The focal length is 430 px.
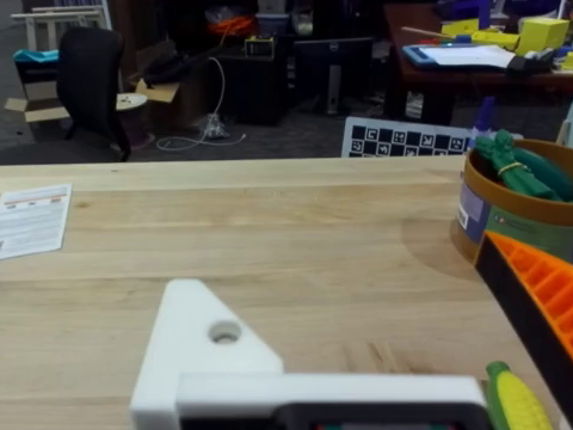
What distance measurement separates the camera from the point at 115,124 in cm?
164.1

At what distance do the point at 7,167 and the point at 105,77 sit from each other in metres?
1.011

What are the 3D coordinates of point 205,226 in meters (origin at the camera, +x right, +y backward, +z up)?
(-0.098, -0.526, -0.014)

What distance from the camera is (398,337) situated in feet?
1.242

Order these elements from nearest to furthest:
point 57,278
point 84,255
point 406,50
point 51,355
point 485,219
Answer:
point 51,355, point 485,219, point 57,278, point 84,255, point 406,50

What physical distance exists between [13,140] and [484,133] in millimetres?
3620

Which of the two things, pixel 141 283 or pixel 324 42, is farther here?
pixel 324 42

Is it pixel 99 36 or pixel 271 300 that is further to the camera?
pixel 99 36

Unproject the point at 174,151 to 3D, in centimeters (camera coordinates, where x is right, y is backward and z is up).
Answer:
(-77.7, -301.3, 44.3)

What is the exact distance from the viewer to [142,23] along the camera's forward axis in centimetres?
344.3

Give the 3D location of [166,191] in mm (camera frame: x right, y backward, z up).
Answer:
(-166, -598, 32)

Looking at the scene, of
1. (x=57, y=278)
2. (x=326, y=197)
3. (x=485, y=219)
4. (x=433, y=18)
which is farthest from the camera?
(x=433, y=18)

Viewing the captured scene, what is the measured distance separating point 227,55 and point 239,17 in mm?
1050

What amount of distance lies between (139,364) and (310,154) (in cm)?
265.6

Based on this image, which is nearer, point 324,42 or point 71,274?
point 71,274

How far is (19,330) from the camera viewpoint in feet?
1.300

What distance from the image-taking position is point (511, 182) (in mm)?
425

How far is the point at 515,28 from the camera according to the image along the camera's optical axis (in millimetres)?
1937

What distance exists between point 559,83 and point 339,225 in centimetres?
127.6

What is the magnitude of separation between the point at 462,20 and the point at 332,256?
77.23 inches

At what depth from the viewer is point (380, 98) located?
146.99 inches

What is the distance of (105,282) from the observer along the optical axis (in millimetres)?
450

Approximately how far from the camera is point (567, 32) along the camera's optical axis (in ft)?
5.165
